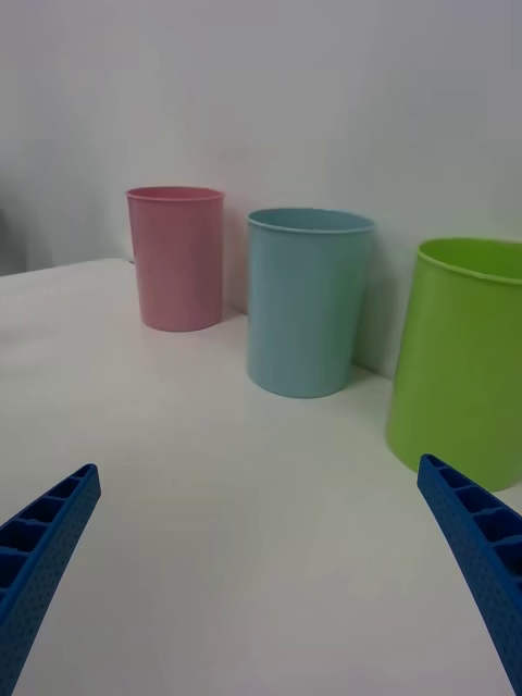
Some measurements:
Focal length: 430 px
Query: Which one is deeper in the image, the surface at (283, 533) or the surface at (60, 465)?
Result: surface at (60, 465)
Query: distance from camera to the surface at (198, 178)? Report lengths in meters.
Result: 0.802
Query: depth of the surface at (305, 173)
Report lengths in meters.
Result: 0.628
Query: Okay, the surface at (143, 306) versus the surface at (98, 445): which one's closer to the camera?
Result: surface at (98, 445)
